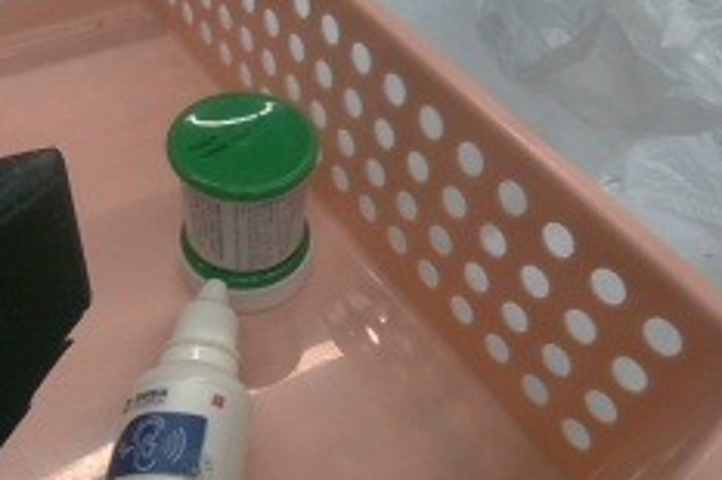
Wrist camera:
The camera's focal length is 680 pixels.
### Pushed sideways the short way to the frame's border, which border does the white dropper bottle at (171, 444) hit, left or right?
left

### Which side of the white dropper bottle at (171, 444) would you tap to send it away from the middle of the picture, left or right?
right

